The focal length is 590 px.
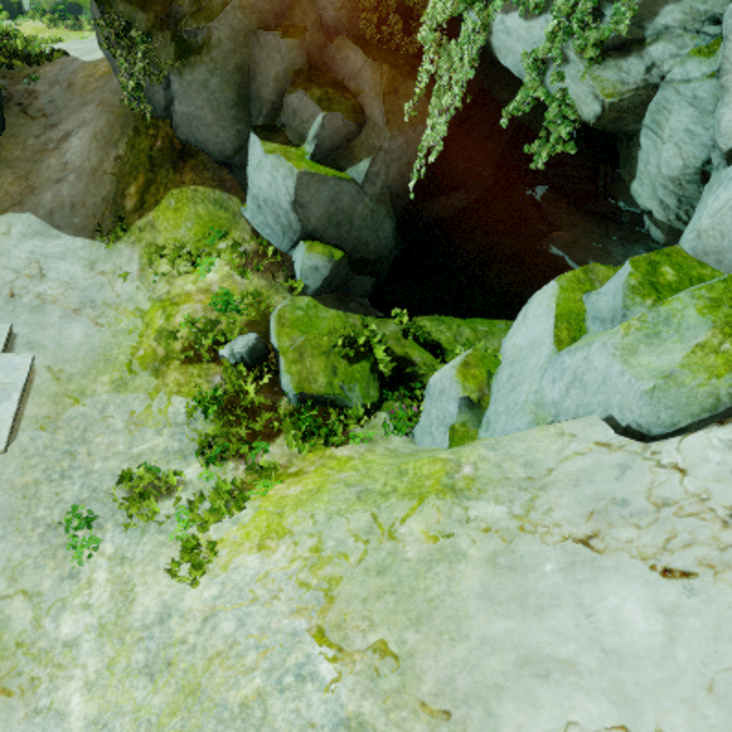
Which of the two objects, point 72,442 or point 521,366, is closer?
point 521,366

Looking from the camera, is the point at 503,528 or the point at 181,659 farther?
the point at 181,659

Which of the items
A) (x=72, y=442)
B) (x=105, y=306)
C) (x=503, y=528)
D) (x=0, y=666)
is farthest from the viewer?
(x=105, y=306)

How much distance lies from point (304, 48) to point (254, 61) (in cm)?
126

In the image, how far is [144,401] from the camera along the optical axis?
1214cm

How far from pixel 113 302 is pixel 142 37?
5.81 m

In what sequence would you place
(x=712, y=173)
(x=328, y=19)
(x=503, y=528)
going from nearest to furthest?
(x=503, y=528) < (x=712, y=173) < (x=328, y=19)

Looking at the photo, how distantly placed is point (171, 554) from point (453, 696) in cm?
552

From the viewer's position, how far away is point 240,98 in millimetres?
13567

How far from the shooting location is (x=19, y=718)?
27.0 ft

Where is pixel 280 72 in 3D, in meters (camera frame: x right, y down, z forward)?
(-1.87, -6.26, 12.84)

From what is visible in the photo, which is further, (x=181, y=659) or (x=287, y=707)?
(x=181, y=659)

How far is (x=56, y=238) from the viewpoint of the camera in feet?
48.5

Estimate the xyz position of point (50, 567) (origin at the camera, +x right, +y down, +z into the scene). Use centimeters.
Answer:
(-553, 354, 991)

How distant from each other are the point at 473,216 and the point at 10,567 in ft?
48.2

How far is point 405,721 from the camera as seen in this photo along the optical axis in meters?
6.00

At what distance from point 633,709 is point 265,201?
11858 millimetres

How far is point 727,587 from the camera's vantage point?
5632mm

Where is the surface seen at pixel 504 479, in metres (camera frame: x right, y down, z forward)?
(1.64, 1.37, 7.05)

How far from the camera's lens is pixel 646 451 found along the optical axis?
21.7ft

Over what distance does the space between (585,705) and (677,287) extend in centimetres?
497

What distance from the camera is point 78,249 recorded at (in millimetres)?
14732

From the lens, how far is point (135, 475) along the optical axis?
36.5 feet
